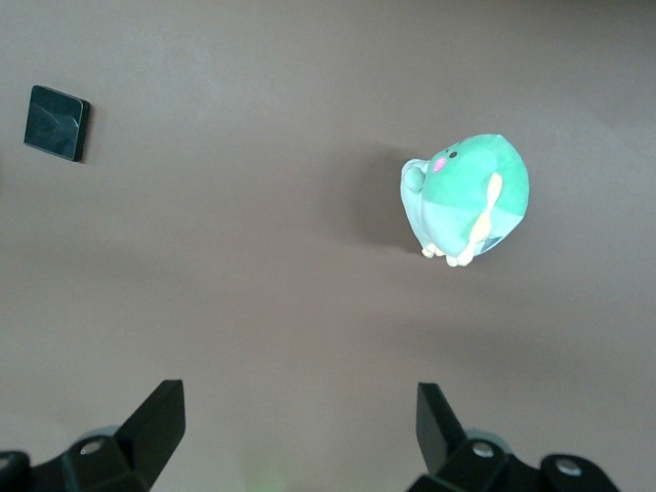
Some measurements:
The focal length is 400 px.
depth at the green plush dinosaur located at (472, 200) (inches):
15
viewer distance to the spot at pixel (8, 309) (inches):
24
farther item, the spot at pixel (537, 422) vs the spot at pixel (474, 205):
spot at pixel (537, 422)
